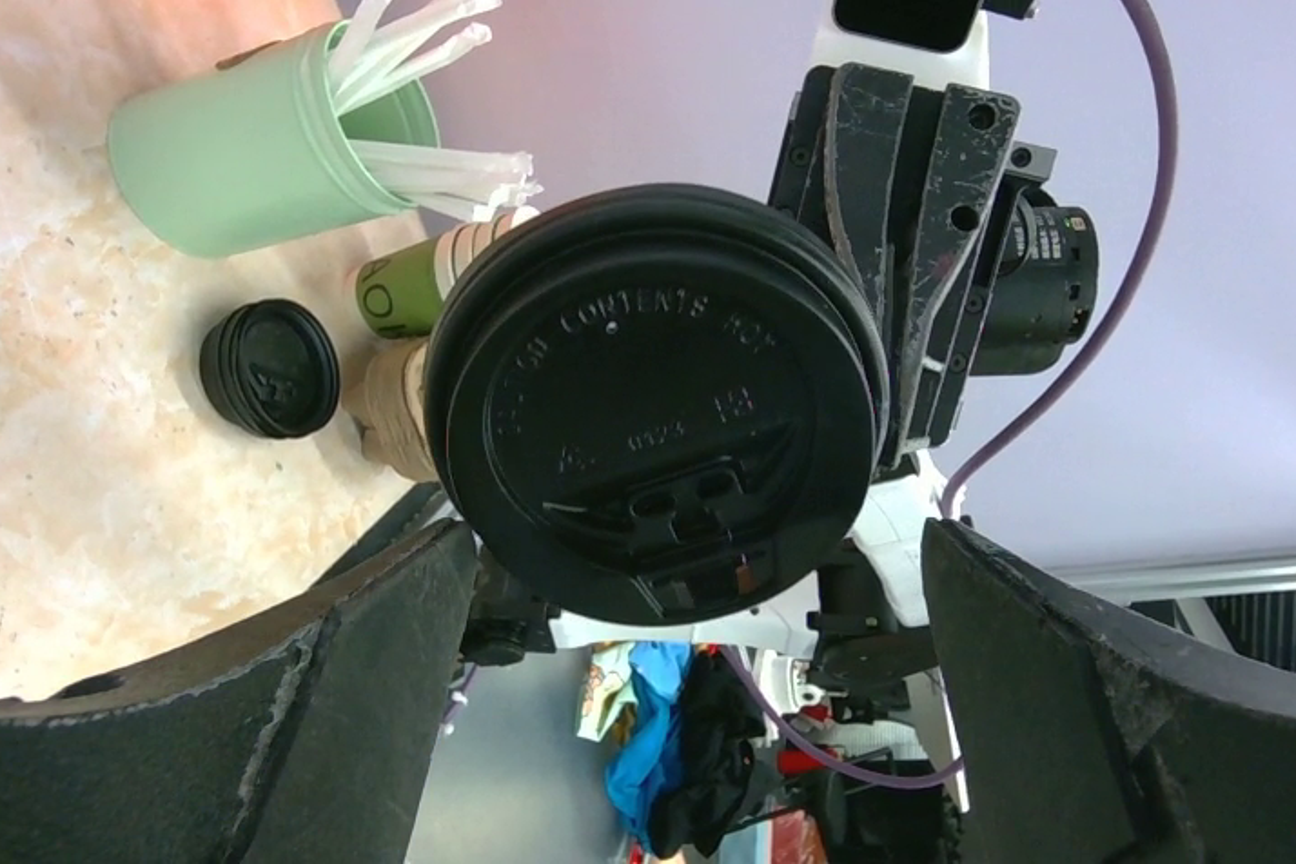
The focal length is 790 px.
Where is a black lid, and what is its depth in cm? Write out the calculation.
Position in the image: (265, 351)
Edges: (200, 369), (338, 369)
Apparent size = 338 - 200 = 138 px
True size: about 8.9 cm
Distance = focal length * true size / apparent size = 790 * 8.9 / 138 = 50.9 cm
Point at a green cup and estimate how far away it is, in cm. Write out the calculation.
Position in the image: (240, 173)
Edges: (117, 181), (427, 102)
Apparent size = sqrt((427 - 117)^2 + (181 - 102)^2) = 320 px
True size: about 18.6 cm
Distance = focal length * true size / apparent size = 790 * 18.6 / 320 = 45.9 cm
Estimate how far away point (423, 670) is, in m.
0.119
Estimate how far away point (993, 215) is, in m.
0.247
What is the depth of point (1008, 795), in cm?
10.4
